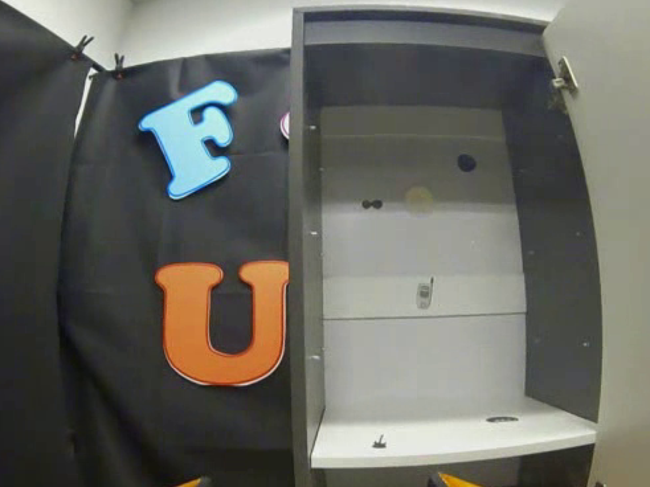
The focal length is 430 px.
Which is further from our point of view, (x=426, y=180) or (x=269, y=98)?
(x=269, y=98)

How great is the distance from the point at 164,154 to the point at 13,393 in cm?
71.8

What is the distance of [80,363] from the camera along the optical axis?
804 millimetres

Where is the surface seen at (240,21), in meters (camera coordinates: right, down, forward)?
(-0.343, -1.053, 1.509)

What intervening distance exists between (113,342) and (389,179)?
68.8cm

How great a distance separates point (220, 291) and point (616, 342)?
72.2 centimetres

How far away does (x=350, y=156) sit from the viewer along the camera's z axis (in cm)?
72.4

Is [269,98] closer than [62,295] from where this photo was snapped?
No

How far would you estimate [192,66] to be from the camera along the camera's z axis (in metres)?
1.081

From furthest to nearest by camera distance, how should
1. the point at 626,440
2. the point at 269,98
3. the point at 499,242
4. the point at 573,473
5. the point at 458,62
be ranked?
the point at 269,98 → the point at 499,242 → the point at 458,62 → the point at 573,473 → the point at 626,440

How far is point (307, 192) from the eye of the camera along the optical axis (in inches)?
18.57

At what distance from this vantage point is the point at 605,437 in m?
0.350

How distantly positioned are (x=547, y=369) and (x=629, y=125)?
416mm

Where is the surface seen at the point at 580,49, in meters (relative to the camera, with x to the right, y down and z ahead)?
(0.312, -0.289, 0.408)

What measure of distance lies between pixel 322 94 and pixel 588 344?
23.26 inches

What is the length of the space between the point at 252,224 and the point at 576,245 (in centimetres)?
64.9

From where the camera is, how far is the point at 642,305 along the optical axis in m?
0.333

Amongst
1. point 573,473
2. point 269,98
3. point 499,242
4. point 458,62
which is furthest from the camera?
point 269,98

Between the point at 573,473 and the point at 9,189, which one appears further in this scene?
the point at 9,189

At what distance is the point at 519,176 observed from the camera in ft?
2.206

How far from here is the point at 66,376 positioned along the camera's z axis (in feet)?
2.562

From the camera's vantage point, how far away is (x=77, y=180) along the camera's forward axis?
36.04 inches

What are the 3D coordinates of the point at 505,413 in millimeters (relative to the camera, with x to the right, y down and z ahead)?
(256, 264, 511)
